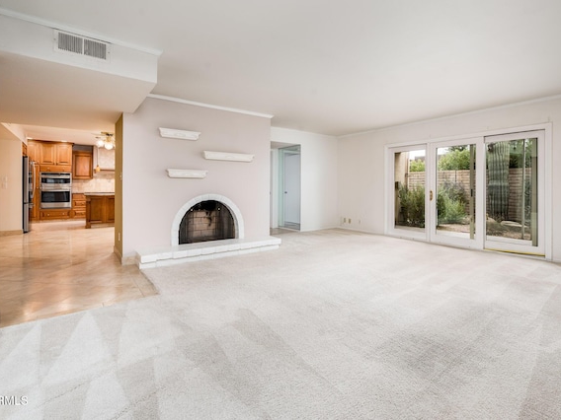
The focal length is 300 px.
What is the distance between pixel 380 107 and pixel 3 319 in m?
5.61

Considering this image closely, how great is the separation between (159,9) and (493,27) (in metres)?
2.86

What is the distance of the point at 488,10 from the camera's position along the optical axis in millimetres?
2426

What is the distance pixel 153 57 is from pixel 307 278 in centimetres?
299

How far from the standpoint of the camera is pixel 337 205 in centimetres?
812

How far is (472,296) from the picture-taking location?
3085 millimetres

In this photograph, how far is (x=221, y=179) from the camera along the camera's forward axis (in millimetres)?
5110

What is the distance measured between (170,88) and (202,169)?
4.28 ft

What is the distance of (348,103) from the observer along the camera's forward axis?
16.2 feet

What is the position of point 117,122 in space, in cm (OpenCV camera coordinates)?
(-259, -138, 464)

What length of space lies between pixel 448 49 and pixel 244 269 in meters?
3.40

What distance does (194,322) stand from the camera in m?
2.38

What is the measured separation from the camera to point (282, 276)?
145 inches

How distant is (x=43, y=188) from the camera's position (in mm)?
8950

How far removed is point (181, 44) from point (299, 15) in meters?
1.25

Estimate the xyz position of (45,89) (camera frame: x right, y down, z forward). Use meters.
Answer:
(-2.55, -1.31, 3.16)

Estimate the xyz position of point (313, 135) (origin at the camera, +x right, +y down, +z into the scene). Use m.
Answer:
(0.82, -1.87, 7.51)

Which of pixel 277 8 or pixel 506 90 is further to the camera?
pixel 506 90

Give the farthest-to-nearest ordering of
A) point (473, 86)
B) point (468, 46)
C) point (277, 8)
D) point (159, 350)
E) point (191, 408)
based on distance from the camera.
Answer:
1. point (473, 86)
2. point (468, 46)
3. point (277, 8)
4. point (159, 350)
5. point (191, 408)

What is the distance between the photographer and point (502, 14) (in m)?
2.48

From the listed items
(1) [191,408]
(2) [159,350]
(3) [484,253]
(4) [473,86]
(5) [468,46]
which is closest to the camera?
(1) [191,408]

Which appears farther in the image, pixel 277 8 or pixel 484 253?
pixel 484 253

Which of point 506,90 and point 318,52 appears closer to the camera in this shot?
point 318,52
